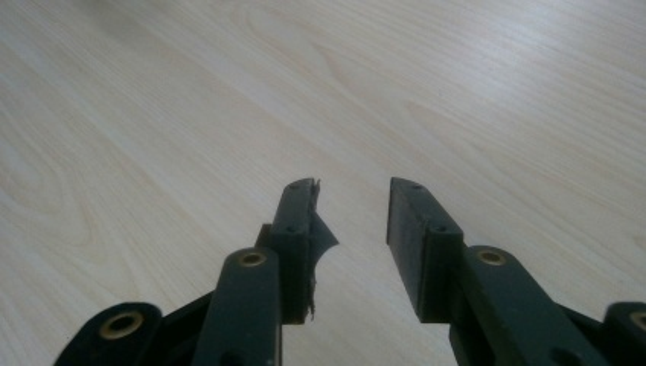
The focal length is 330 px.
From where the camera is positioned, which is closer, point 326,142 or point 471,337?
point 471,337

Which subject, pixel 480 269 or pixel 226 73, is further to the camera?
pixel 226 73

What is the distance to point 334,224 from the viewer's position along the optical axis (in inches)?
6.94

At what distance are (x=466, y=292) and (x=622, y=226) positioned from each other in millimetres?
158

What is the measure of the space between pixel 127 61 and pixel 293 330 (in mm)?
215

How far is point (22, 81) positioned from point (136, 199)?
0.136 meters

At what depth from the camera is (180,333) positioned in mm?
63

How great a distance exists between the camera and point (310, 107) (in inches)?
8.31

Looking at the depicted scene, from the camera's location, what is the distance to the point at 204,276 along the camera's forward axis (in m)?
0.166

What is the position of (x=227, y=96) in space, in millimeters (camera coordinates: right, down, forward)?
(-62, -56, 217)

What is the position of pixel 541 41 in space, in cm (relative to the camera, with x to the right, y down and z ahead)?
(14.9, -9.6, 22.4)

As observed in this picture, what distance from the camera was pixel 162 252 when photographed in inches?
6.76

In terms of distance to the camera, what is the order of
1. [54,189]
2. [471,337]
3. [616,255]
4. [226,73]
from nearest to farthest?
[471,337], [616,255], [54,189], [226,73]

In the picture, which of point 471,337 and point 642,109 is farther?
point 642,109

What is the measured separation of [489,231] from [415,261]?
0.111m

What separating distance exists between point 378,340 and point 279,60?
185 mm

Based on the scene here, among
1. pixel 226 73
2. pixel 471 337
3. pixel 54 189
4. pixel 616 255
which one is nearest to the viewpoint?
pixel 471 337

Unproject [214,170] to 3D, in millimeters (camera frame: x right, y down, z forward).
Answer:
(-63, -7, 193)

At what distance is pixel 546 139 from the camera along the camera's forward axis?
191 mm

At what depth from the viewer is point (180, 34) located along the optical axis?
24.5cm

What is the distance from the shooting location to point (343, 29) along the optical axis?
0.792 feet

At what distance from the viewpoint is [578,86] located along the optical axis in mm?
206

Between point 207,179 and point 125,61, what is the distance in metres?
0.121
